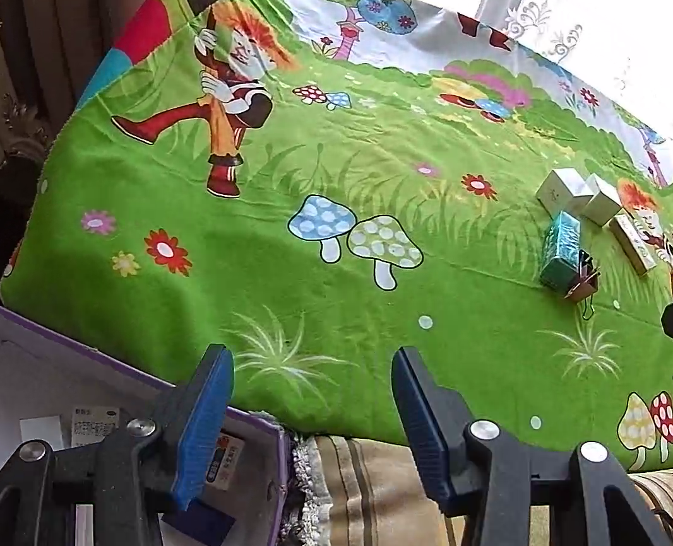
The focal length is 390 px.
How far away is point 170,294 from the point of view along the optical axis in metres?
0.216

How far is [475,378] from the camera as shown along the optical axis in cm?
24.6

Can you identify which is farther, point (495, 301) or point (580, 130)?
point (580, 130)

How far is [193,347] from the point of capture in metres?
0.211

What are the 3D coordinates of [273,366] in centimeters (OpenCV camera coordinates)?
(-3.6, 5.5, 22.0)

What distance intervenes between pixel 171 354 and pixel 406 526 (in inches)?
6.15

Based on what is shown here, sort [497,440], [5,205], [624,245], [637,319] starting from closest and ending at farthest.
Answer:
[497,440] < [637,319] < [624,245] < [5,205]

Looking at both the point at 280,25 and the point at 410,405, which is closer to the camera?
the point at 410,405

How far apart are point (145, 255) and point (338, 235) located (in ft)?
0.448

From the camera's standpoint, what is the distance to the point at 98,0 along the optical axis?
382 millimetres

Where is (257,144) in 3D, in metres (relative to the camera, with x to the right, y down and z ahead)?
(-0.069, -0.113, 0.324)

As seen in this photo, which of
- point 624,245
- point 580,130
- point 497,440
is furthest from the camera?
point 580,130

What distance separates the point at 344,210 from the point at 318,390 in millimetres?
143

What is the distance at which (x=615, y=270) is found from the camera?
349 millimetres

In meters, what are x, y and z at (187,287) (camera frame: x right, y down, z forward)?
(-0.091, 0.010, 0.227)

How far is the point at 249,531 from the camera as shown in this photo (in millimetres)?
235

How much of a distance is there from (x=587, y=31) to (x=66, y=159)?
2.632 feet

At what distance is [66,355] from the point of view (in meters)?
0.210

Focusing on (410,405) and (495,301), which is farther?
(495,301)

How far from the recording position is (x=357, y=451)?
0.643ft

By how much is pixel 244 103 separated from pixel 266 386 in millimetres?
271

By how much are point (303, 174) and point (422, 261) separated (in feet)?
0.391

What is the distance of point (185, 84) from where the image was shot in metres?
0.301
